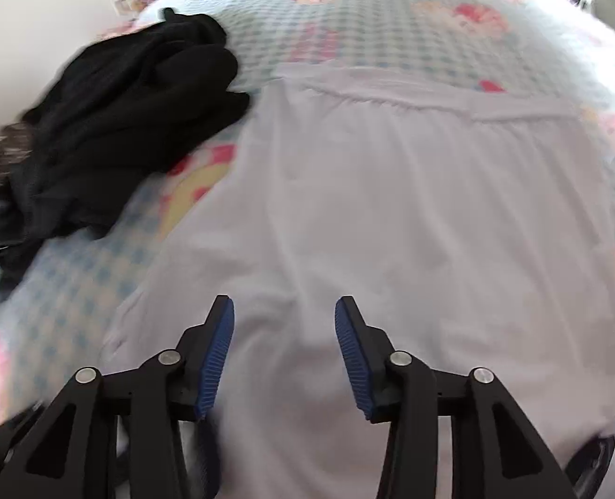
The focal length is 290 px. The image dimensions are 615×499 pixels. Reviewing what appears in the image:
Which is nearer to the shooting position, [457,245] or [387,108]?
[457,245]

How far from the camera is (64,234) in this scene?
19.7 cm

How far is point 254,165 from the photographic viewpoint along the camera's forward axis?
0.210m

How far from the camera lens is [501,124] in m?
0.206

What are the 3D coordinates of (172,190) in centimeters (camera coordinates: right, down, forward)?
(-10.8, -4.7, 21.1)

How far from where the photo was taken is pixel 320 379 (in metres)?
0.136

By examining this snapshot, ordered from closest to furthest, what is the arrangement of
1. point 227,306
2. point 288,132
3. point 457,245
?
point 227,306
point 457,245
point 288,132

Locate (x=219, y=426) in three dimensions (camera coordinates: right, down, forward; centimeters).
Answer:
(-4.4, 9.5, 12.8)

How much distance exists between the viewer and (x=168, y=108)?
0.669 feet

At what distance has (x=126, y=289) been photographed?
0.562 feet

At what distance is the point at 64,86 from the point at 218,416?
0.413m

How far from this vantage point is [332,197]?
0.621 ft

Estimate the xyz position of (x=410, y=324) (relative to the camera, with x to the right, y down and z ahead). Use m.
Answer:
(0.055, 0.040, 0.144)

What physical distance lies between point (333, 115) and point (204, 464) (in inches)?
10.50

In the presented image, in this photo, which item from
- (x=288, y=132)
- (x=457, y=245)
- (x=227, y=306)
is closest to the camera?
(x=227, y=306)

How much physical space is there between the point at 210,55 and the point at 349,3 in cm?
34.6

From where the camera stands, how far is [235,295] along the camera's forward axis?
16.3 cm

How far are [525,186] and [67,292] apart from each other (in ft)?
1.214

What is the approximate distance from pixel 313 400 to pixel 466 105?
0.273 m

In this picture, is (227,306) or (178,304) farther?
(178,304)

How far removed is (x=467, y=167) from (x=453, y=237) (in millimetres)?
65

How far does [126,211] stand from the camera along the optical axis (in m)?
0.206

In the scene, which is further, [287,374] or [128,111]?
[128,111]
